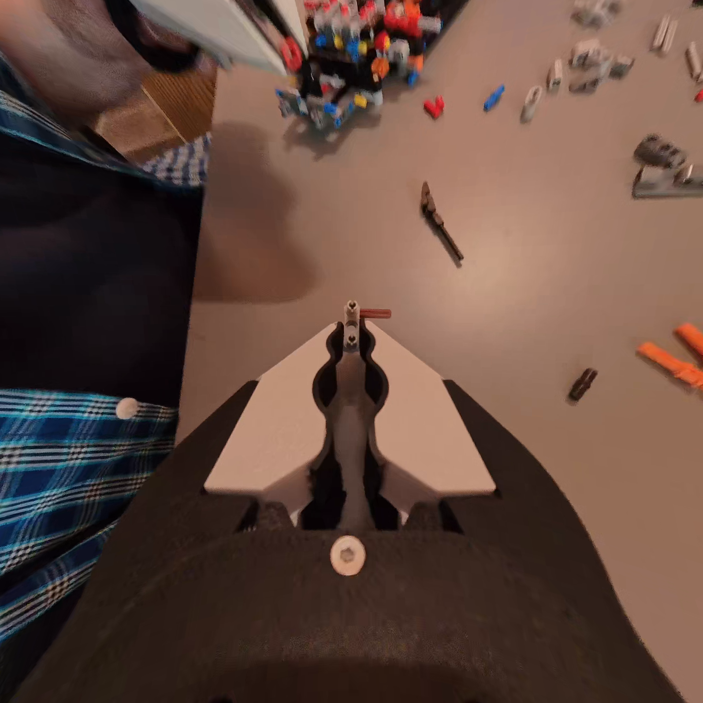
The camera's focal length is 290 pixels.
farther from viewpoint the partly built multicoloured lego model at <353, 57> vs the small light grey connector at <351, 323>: The partly built multicoloured lego model.
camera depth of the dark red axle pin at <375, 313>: 14.9 centimeters.
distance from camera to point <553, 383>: 14.3 centimeters.
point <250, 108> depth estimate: 26.1 centimeters.
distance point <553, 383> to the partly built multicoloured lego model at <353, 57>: 23.9 centimeters.
